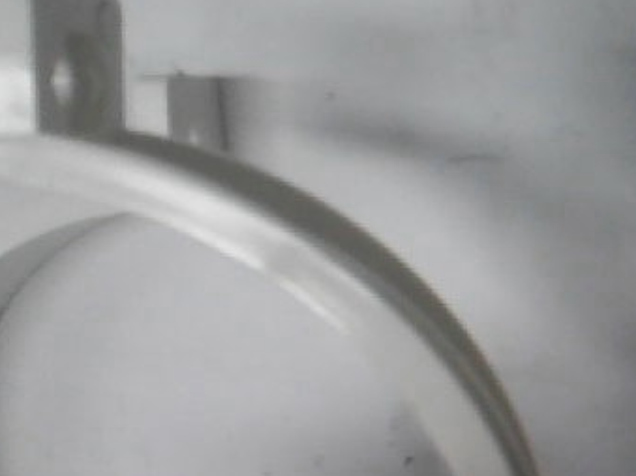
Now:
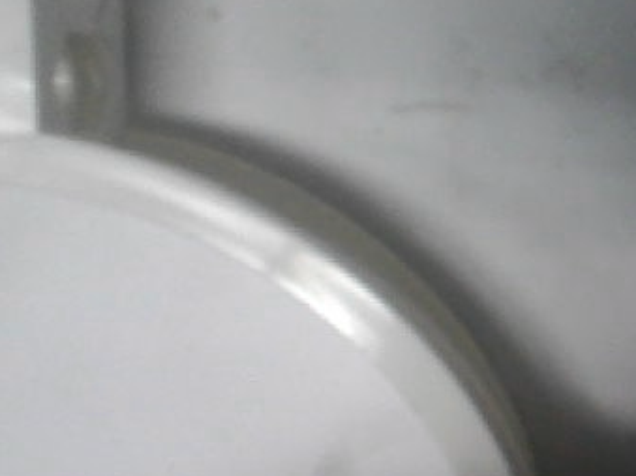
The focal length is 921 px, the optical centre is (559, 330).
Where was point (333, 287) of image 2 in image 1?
moved
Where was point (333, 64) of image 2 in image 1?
[409, 131]
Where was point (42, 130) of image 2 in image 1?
moved
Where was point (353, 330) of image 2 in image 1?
moved
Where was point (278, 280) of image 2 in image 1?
moved
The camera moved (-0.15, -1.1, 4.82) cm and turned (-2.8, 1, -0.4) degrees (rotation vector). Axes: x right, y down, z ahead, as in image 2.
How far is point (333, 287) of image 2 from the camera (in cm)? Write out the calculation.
In image 1: it moved, so can't triangulate
Depth by eye ~ 9.9 cm
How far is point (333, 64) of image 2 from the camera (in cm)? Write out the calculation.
In image 1: (409, 131)
Lens distortion: small
With the camera's turn undone = (409, 131) rotated by (2.8, -1, 0.4) degrees = (392, 82)
Parallax in x = 392 - 333 = 59 px
Pixels from centre = 392 - 559 = -167 px
Depth = (focal length * move right - pixels from centre * move ahead) / parallax = (921 * (-0.15) - (-167) * 4.82) / 59 = (-138.15 - (-804.94)) / 59 = 666.79 / 59 = 11.3 cm
